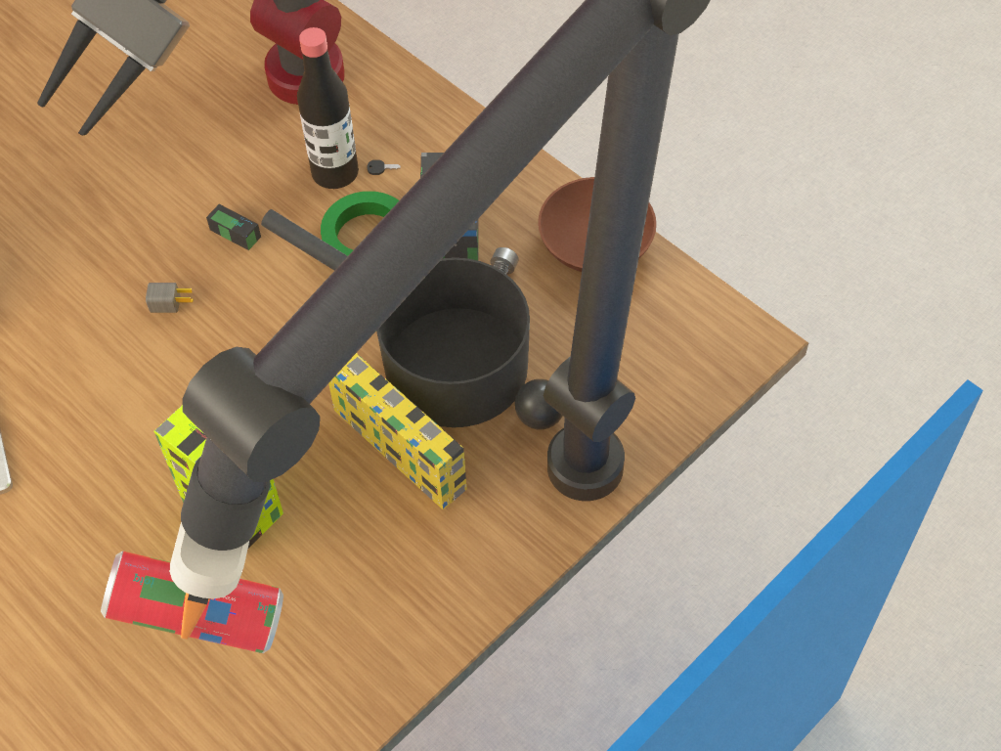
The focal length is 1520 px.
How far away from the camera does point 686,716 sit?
1475 millimetres

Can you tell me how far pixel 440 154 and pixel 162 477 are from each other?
1.664 ft

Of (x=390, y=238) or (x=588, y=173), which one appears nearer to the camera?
(x=390, y=238)

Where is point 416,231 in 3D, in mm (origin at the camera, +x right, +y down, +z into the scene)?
(-57, -99, 1044)

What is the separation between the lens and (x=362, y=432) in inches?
66.82

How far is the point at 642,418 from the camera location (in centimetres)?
171.3

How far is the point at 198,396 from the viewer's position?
1.017 m

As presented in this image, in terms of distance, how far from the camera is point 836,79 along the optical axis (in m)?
3.048

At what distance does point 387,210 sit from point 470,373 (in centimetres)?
25.2

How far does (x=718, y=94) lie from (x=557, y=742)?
137.4cm

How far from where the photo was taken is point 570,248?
1.839m

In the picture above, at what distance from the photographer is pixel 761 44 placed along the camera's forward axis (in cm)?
310.4

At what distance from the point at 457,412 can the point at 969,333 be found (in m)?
1.359

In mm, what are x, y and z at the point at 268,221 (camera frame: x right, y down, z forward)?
(-263, -174, 1721)

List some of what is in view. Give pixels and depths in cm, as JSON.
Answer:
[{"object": "ball", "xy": [536, 406], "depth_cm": 166.4}, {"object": "pot", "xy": [446, 334], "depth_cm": 177.4}]

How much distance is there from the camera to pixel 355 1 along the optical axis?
3.194 metres

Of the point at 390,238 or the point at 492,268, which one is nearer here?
the point at 390,238

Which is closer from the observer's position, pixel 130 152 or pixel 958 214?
pixel 130 152
